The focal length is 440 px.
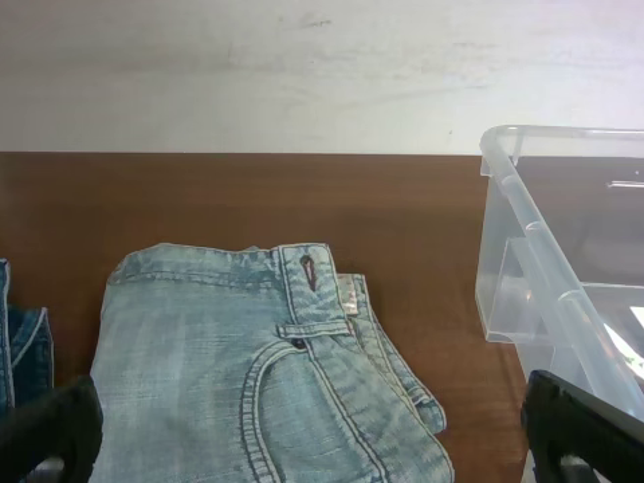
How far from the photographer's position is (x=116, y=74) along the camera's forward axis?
58.1cm

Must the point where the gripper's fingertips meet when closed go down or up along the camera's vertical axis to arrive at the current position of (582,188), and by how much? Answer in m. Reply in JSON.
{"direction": "up", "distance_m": 0.074}

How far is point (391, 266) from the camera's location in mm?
408

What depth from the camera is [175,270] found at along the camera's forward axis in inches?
12.39

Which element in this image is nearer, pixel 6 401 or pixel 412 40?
pixel 6 401

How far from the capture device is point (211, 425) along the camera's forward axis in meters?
0.232

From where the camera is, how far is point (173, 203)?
0.515m

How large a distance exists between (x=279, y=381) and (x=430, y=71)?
45.4 cm

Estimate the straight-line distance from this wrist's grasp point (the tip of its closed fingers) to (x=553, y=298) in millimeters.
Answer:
132

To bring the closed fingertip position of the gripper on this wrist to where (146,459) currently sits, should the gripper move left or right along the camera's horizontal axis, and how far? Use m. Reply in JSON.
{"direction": "left", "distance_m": 0.084}

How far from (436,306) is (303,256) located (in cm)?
12.0

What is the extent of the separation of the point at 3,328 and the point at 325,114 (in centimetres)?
44.8

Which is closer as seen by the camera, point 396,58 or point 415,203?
point 415,203

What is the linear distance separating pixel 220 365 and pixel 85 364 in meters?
0.124

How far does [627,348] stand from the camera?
1.032 feet

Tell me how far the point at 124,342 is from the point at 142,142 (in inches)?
17.36

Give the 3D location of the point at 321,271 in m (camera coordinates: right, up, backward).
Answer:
(-0.001, -0.023, -0.332)

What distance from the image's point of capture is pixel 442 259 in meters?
0.417

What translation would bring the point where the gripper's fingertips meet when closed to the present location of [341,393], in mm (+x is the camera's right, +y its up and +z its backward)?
(14, -55, -159)

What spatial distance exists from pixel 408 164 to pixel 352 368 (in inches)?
15.08

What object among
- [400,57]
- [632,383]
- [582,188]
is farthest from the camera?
[400,57]

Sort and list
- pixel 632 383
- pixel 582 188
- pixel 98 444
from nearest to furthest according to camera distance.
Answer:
pixel 98 444
pixel 632 383
pixel 582 188

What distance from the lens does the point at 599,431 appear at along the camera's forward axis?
71mm

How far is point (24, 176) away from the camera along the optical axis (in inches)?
22.95

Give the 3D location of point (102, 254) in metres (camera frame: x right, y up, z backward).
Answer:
(-0.219, -0.013, -0.431)

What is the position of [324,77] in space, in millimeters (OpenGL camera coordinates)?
(2, 215, -570)

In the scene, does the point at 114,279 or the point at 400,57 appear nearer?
the point at 114,279
